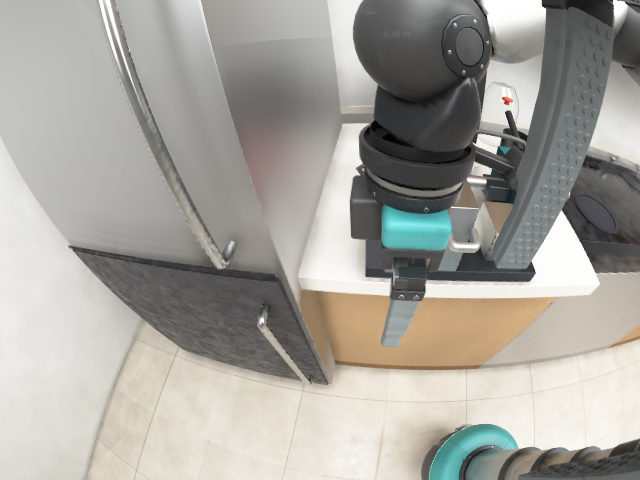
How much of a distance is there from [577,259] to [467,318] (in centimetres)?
38.5

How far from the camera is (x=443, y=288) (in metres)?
0.48

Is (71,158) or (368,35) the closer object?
(368,35)

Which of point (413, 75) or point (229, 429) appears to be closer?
point (413, 75)

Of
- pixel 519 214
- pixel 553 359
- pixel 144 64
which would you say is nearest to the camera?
pixel 519 214

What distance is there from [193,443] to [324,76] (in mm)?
1744

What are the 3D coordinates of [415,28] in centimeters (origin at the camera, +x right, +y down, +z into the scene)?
(3.6, -7.9, 6.8)

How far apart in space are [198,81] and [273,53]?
0.18 metres

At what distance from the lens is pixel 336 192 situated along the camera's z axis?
0.72 meters

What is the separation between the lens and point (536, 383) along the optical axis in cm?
89.3

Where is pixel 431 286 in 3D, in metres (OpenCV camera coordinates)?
(0.224, 0.094, 0.479)

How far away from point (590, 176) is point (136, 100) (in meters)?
1.43

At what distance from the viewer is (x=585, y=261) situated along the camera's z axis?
41.9cm

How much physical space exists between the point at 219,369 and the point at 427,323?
1146 mm

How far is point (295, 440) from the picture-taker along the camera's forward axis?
0.96 meters

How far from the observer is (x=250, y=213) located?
1.190 feet

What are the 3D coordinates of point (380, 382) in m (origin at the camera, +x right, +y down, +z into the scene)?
(0.301, 0.710, 1.122)

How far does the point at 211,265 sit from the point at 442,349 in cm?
90.5

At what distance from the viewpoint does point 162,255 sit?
0.52 metres

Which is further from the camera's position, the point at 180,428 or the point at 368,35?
the point at 180,428

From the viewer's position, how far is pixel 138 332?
1.45 metres

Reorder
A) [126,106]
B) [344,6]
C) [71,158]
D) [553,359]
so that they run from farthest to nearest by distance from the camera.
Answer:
[553,359] > [344,6] > [71,158] > [126,106]

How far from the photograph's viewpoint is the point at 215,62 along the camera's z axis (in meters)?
0.21
